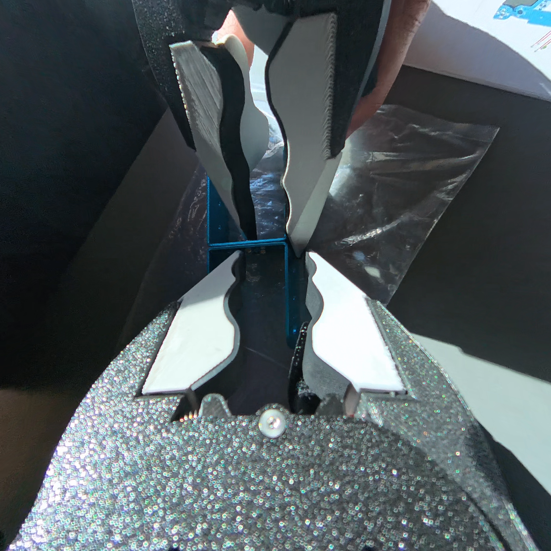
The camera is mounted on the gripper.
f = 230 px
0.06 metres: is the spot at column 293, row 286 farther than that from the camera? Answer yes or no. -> yes
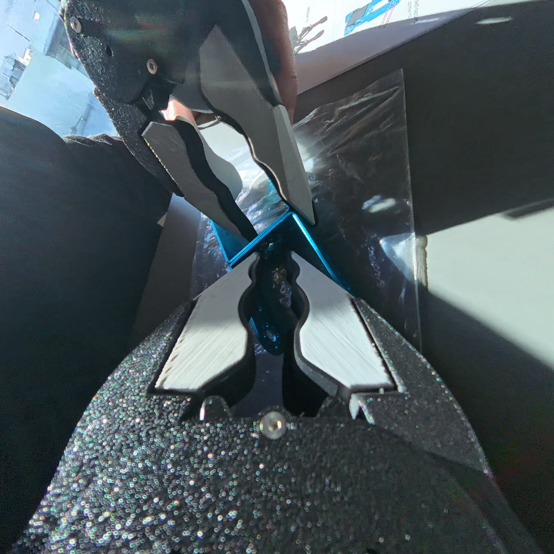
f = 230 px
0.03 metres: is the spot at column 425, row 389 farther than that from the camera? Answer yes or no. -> yes
